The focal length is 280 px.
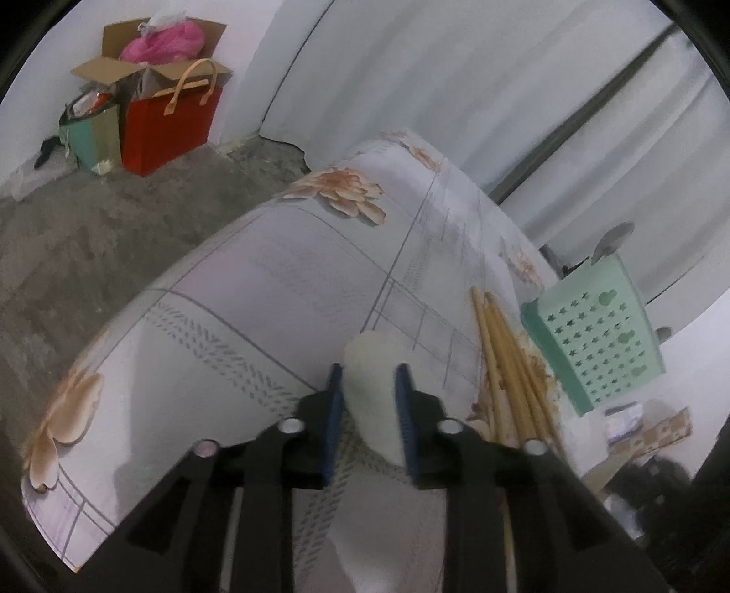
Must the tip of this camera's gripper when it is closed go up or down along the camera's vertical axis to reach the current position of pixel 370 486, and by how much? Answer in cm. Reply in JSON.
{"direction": "down", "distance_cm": 4.5}

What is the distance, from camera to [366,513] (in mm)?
98

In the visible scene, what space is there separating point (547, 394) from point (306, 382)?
0.840 feet

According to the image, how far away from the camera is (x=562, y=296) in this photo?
0.817ft

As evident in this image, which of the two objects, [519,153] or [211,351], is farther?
[519,153]

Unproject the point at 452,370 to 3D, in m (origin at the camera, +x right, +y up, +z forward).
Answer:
(0.057, -0.041, 0.175)

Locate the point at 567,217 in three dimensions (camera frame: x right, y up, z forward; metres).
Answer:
(0.790, 0.353, 0.847)

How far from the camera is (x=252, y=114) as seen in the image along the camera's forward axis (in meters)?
0.843

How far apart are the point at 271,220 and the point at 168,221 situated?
67.6 centimetres

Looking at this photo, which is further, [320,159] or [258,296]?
[320,159]

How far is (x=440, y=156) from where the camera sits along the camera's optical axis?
488mm

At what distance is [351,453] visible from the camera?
4.36 inches

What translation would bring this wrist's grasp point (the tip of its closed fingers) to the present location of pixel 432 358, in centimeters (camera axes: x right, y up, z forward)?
(4.2, 0.3, 4.0)

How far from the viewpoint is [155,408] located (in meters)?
0.076

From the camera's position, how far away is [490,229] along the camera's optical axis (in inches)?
15.68

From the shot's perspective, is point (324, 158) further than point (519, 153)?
Yes

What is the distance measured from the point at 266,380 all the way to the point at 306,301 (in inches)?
1.84

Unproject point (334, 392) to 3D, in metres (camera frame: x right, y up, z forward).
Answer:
(-0.011, -0.030, 0.096)

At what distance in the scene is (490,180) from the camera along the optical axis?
0.906m

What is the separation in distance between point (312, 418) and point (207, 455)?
36 millimetres

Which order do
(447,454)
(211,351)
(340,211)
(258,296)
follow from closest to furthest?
(447,454), (211,351), (258,296), (340,211)

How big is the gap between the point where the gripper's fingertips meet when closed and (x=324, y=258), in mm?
75

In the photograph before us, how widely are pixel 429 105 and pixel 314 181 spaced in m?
0.867

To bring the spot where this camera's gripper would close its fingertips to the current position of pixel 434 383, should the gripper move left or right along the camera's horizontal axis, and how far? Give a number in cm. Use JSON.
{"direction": "right", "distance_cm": 4.1}

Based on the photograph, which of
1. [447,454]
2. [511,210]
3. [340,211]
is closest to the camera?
[447,454]

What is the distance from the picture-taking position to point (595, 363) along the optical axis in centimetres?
24.3

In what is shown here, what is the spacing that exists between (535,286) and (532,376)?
23.1 centimetres
